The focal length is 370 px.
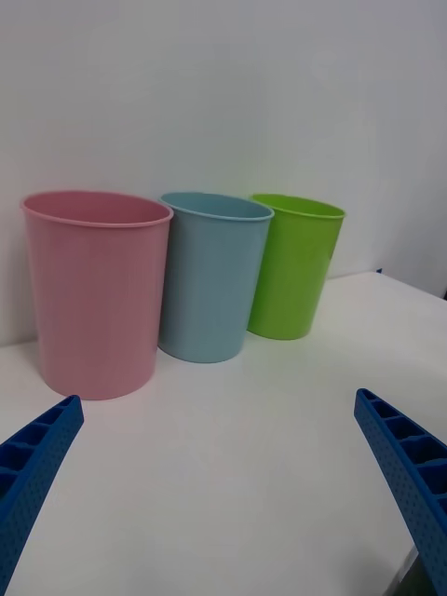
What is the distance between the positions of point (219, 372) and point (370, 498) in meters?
0.246

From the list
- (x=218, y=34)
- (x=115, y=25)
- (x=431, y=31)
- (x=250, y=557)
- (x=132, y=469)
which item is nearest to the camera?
(x=250, y=557)

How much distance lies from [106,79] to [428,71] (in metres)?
0.760

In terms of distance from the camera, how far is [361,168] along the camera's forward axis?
83.1 centimetres

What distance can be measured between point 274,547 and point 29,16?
576 millimetres

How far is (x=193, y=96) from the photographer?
52.6 cm

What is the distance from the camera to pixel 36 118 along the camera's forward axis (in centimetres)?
42.6

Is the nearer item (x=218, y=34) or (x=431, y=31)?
(x=218, y=34)

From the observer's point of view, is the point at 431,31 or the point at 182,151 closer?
the point at 182,151

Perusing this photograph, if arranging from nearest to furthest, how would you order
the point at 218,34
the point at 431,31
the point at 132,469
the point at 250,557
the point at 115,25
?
the point at 250,557 → the point at 132,469 → the point at 115,25 → the point at 218,34 → the point at 431,31

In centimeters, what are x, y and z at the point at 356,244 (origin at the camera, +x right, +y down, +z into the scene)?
(35.2, -14.5, 95.8)

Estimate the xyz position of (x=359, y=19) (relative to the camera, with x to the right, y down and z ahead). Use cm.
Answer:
(24.5, -49.9, 64.5)

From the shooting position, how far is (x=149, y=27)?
1.493 ft

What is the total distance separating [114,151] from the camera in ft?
1.620

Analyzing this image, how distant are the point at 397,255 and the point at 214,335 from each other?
2.723 ft

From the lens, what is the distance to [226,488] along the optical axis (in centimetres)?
36.3

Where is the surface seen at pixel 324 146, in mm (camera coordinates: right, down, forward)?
(205, -307, 731)

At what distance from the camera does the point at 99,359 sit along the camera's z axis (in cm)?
42.5

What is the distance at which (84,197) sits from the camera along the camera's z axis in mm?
478

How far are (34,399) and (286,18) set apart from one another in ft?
2.150

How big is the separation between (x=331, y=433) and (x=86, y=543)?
29.3 cm

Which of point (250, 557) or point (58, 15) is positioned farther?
point (58, 15)

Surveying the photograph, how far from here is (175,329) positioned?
1.758 feet
